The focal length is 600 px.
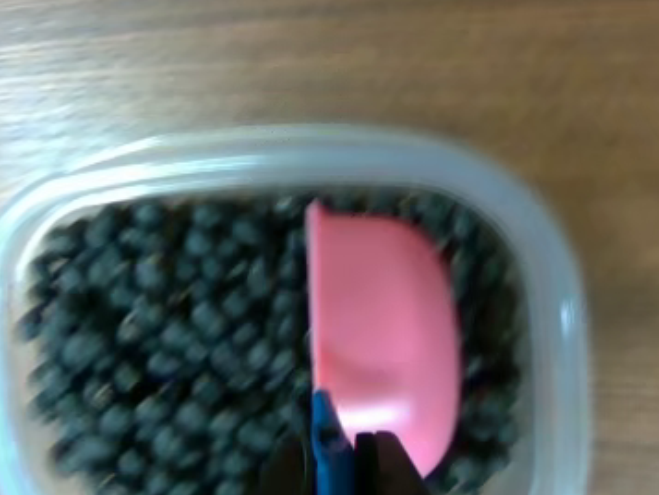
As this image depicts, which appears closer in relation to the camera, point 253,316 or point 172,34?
point 253,316

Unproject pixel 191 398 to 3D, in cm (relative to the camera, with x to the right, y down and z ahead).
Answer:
(-3.9, 4.3, 17.2)

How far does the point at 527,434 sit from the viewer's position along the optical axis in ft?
0.650

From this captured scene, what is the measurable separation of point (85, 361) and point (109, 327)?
1.1 centimetres

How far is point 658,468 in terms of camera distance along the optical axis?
194 millimetres

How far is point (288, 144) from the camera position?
0.211 meters

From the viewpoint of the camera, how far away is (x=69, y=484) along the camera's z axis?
0.179 m

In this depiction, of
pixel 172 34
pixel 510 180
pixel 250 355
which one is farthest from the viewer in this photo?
pixel 172 34

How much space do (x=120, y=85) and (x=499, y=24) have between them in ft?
0.464

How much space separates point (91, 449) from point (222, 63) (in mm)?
136

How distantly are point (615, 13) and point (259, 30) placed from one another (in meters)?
0.119

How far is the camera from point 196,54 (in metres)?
0.222

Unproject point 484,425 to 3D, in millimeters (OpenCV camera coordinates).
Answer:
(44, 50, 168)

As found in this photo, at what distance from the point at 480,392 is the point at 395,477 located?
100 mm

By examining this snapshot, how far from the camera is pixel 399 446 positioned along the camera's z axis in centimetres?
8.5

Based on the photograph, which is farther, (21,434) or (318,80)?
(318,80)

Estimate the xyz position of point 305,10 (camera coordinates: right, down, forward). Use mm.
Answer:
(-8, -83, 209)

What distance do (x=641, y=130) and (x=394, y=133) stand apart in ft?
0.258

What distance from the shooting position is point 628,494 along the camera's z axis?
197mm

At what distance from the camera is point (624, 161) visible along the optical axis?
18.7 cm

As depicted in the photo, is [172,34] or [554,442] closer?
[554,442]

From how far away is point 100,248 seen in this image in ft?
0.558

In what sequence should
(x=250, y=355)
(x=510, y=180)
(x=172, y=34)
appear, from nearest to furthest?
(x=250, y=355), (x=510, y=180), (x=172, y=34)
